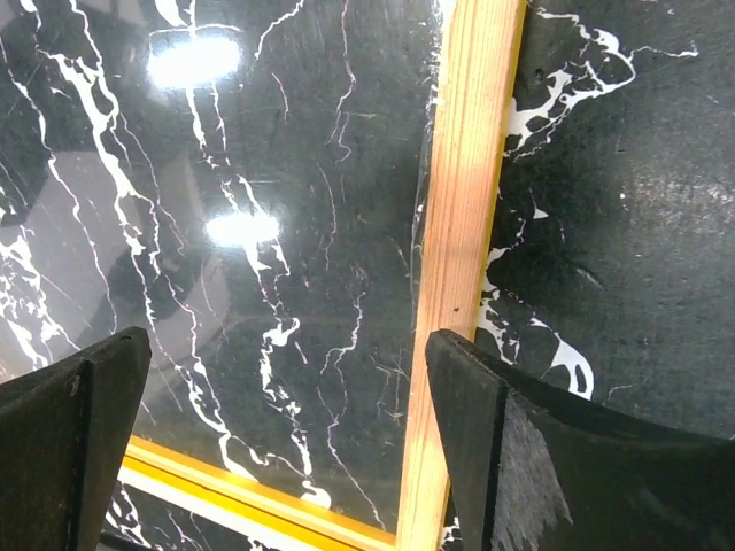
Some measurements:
Given the gripper's current pointing direction, how far ahead of the fingertips is the pane at (169,167) (cm)?
8.6 cm
is the pane at (169,167) on the gripper's right side
nope
